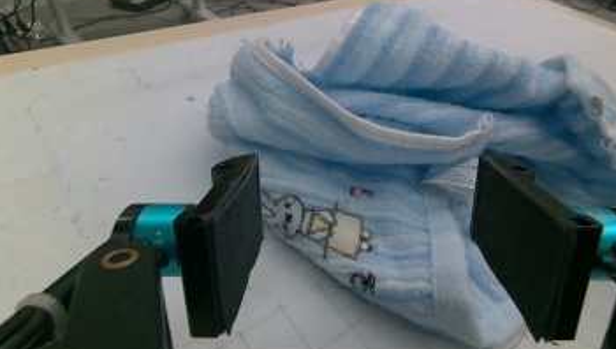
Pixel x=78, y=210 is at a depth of 19.9 centimeters.
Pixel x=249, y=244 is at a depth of 8.8 centimeters.
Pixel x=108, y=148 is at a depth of 23.5 centimeters.
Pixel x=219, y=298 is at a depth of 7.3 centimeters.
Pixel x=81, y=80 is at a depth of 28.9 centimeters.
